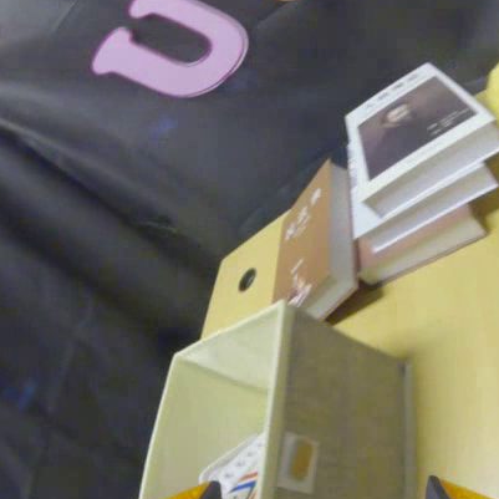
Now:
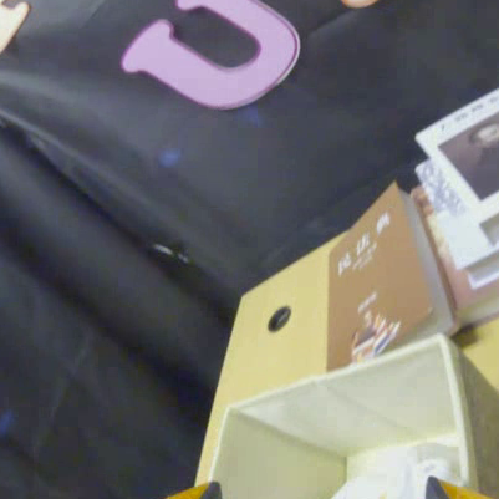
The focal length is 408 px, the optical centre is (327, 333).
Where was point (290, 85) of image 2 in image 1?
[245, 71]
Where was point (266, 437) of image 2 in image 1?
[206, 377]
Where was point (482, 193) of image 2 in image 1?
[373, 173]
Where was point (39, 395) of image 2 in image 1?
[51, 360]
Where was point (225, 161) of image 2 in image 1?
[197, 142]
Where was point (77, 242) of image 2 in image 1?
[74, 225]
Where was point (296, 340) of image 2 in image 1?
[255, 298]
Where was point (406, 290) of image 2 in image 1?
[319, 256]
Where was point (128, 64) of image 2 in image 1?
[98, 67]
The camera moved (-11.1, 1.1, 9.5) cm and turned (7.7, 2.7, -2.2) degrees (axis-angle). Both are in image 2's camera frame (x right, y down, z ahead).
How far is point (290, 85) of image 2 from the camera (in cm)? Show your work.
Match in image 1: (245, 71)
Lens distortion: too large to triangulate
Depth ≈ 63.9 cm
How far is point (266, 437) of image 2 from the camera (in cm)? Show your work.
Match in image 1: (206, 377)
Lens distortion: too large to triangulate
Depth ≈ 33.2 cm
